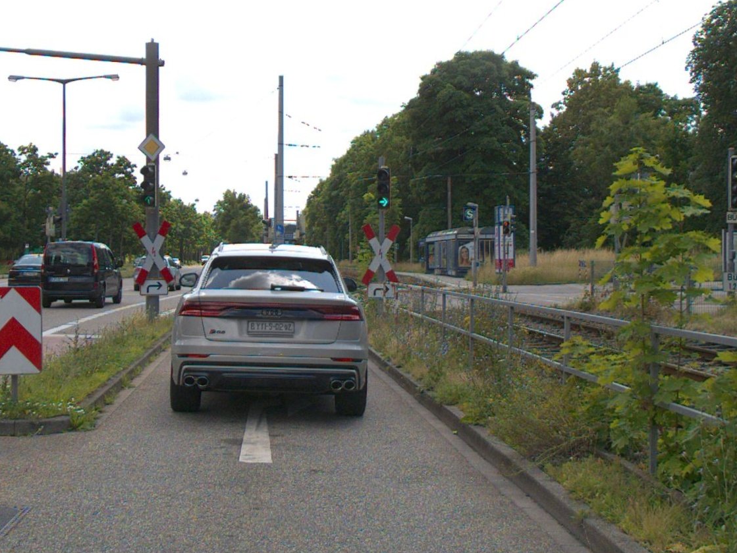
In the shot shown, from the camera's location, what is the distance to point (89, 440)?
29.1 feet

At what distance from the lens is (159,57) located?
21769 millimetres

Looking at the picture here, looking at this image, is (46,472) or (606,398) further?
(606,398)

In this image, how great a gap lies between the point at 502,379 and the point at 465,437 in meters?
0.60

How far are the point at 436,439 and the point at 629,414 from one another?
1.95 meters

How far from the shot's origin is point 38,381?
11.0m

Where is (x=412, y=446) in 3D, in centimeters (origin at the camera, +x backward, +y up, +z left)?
(-901, -136, -37)

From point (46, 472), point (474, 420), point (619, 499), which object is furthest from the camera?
point (474, 420)

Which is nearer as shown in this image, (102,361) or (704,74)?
(102,361)

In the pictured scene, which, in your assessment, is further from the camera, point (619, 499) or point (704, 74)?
point (704, 74)

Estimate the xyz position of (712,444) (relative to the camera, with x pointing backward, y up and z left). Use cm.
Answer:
(-547, -80, -172)

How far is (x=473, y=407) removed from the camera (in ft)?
33.3

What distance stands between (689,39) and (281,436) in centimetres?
7104

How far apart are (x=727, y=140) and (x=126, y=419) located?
69.3 meters

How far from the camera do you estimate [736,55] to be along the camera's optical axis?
70.5 metres

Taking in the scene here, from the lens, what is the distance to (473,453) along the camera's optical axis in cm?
873

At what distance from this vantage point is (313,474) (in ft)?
25.3

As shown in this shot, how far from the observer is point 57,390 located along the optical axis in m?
9.86

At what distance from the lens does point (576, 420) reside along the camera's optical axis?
776 cm

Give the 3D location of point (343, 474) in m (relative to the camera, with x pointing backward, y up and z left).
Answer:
(-7.67, -1.36, 0.18)

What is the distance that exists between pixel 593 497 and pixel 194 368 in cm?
443

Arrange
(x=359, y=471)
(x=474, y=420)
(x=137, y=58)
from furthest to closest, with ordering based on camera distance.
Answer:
1. (x=137, y=58)
2. (x=474, y=420)
3. (x=359, y=471)

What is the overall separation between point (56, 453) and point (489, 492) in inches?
131
